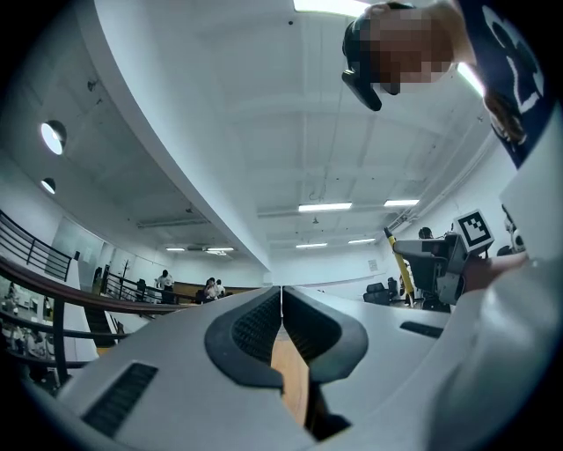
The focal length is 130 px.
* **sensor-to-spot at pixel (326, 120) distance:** 2.09 meters
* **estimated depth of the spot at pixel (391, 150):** 2.50 meters
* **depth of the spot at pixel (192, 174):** 1.27 meters
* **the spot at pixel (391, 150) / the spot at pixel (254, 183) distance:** 3.66 meters
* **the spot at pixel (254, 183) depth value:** 3.39 meters
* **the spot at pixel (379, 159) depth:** 2.78 meters
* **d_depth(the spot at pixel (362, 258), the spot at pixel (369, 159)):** 3.30 meters
